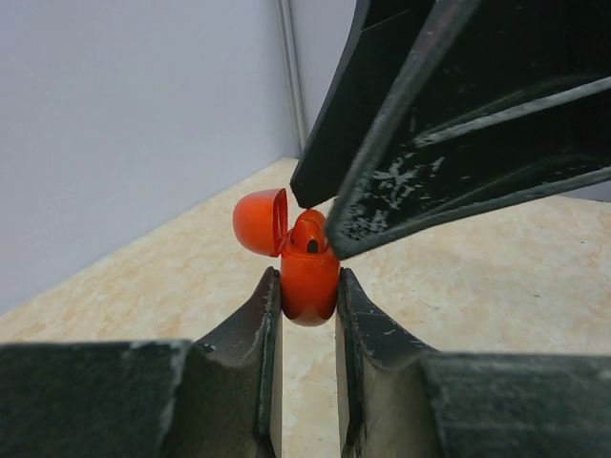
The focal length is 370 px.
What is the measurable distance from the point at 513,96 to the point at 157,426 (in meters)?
0.10

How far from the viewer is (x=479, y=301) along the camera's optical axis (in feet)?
1.45

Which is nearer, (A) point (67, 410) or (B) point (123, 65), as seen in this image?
(A) point (67, 410)

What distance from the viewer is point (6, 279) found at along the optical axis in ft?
1.74

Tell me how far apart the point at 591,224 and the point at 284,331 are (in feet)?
1.56

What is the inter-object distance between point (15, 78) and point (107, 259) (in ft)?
0.95

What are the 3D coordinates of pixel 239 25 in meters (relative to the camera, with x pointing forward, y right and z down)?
(0.753, -0.145, -0.416)

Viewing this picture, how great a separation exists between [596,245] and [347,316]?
21.76 inches

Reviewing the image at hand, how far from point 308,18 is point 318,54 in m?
0.08

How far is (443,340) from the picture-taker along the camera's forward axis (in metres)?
0.40

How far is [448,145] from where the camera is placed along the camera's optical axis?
0.311 ft

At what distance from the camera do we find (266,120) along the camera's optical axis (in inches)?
34.85

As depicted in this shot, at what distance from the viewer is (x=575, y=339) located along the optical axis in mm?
379

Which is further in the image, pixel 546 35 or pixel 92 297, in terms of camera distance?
pixel 92 297

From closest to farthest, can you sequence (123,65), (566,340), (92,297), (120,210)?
1. (566,340)
2. (92,297)
3. (123,65)
4. (120,210)

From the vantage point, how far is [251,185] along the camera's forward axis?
2.721 ft

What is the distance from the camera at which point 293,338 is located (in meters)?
0.43

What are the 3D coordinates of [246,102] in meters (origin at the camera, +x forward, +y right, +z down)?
(0.821, -0.140, -0.280)

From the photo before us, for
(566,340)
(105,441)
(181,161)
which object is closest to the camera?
(105,441)

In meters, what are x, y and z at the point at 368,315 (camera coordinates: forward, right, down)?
(0.095, 0.015, 0.022)

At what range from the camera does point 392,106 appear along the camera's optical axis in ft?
0.30

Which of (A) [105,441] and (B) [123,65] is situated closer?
(A) [105,441]

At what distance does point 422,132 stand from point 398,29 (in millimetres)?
61
